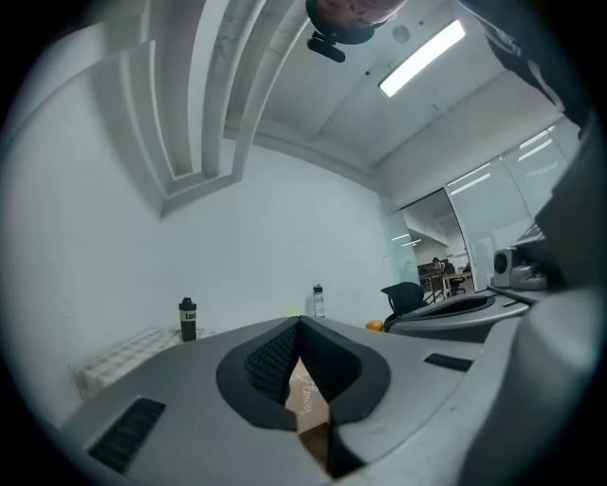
<question>Along the viewing direction, how far away is point (x=276, y=192) in meters?</question>
<answer>In this image, the depth of point (x=276, y=192) is roughly 1.23 m.</answer>
<question>Which is closer: point (x=337, y=358), point (x=342, y=148)?</question>
<answer>Of point (x=337, y=358) and point (x=342, y=148), the lower depth value goes to point (x=337, y=358).</answer>
<question>From the camera's point of view, is point (x=408, y=267) more than 4 m away?</question>
<answer>no</answer>
<question>Please determine how far apart point (x=276, y=192) and point (x=402, y=172) are. I need it in meters.</question>
<answer>Point (x=276, y=192) and point (x=402, y=172) are 2.69 m apart.</answer>
<question>What's the range from the camera to point (x=261, y=225) in meters?</question>
<answer>The photo places point (x=261, y=225) at a depth of 1.07 m.</answer>
<question>What is the distance between the camera and point (x=402, y=172) in meters?</question>
<answer>Looking through the camera, point (x=402, y=172) is about 2.38 m away.</answer>
<question>Looking at this photo, what's the depth of point (x=341, y=146) in meters?</question>
<answer>From the viewpoint of this photo, point (x=341, y=146) is 2.35 m away.</answer>
